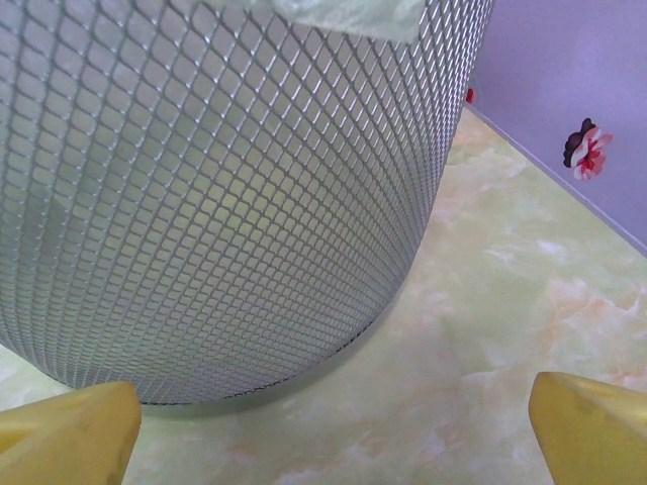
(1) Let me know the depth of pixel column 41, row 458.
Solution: about 6.5 centimeters
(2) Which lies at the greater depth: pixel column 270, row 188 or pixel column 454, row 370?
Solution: pixel column 454, row 370
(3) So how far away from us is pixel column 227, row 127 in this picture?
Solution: about 6.6 centimeters
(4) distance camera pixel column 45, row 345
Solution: about 10.4 centimeters
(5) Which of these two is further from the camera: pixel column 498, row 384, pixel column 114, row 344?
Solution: pixel column 498, row 384
